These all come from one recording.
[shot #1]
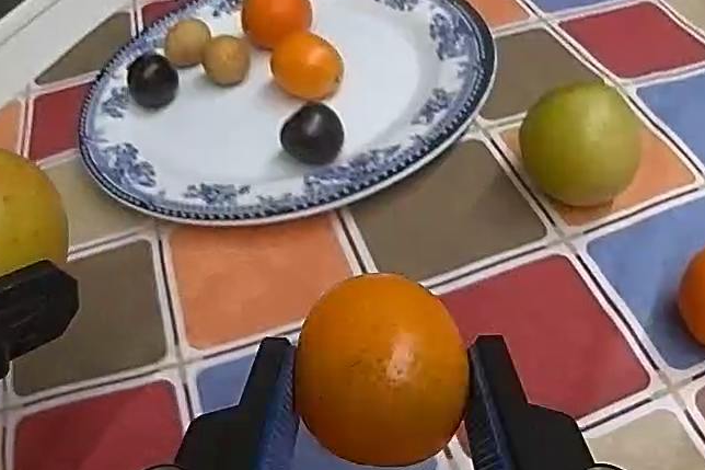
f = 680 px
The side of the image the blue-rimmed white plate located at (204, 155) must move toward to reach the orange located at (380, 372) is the right.
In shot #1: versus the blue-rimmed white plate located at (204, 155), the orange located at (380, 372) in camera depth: closer
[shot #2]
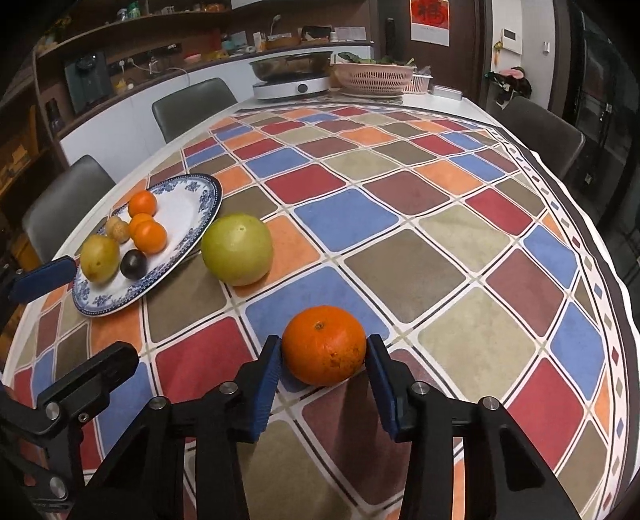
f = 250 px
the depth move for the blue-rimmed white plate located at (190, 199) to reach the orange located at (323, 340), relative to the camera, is closer
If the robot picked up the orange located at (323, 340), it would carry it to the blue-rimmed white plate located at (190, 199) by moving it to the left in the frame.
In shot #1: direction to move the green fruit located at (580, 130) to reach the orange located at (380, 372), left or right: left
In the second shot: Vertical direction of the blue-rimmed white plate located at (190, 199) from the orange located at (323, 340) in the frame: up
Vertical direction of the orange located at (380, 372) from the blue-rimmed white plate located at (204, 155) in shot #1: down
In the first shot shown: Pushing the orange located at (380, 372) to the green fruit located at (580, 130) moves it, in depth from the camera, farther
